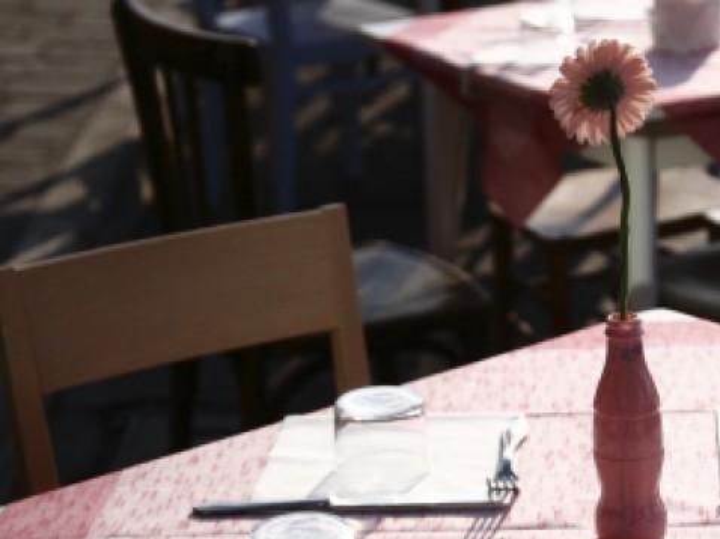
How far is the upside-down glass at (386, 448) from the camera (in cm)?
226.5
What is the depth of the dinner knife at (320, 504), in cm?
218.4
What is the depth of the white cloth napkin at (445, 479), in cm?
229.3
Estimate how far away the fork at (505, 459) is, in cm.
225.7
